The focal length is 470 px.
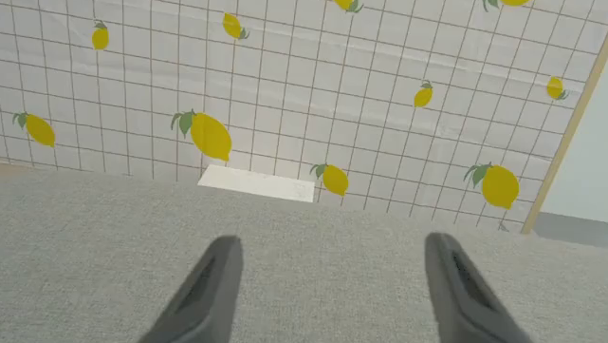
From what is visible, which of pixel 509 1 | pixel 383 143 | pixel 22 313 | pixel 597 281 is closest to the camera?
pixel 22 313

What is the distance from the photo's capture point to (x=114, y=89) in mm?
890

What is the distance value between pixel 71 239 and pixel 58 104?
0.686m

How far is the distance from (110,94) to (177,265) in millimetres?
680

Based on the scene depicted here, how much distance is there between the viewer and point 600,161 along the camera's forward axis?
1.074 metres

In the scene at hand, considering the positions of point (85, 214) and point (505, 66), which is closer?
point (85, 214)

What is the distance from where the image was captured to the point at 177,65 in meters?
0.865

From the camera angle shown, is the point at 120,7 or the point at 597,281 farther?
the point at 120,7

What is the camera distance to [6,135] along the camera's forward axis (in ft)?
3.087

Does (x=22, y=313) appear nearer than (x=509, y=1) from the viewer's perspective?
Yes

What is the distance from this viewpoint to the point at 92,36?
0.852 metres

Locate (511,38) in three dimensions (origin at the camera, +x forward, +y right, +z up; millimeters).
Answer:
(809, 353, 227)

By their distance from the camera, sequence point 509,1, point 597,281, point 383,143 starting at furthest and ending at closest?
1. point 383,143
2. point 509,1
3. point 597,281

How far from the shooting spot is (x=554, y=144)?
878 mm

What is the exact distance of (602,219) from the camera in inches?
44.80

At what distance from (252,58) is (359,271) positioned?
0.604 meters

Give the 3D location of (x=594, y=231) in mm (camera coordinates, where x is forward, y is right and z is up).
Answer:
(1141, 727, -148)

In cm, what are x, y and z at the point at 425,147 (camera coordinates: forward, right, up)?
(89.8, 23.1, 4.6)

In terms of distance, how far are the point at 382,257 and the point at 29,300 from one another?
232mm

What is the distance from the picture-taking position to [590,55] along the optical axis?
81.0 cm

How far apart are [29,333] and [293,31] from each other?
2.253 feet

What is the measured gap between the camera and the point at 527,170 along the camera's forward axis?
2.959ft

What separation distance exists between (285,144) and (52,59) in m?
0.448
